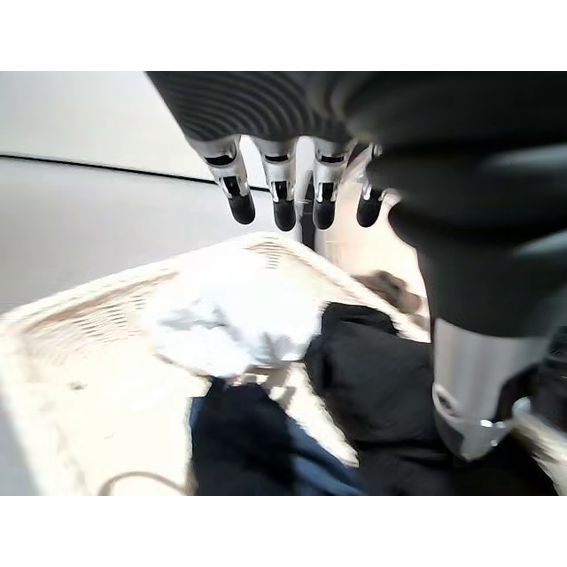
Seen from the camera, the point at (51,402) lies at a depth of 21.7cm.
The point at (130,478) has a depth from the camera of 20.9cm.
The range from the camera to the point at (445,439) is 9.1cm.
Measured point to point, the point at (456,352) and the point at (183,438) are 23.9cm apart.
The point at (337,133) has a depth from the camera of 7.4cm.
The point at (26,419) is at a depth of 18.1cm.
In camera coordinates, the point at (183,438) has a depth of 24.0cm.
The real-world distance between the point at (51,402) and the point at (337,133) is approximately 27.3cm.
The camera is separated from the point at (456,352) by 7.2cm.
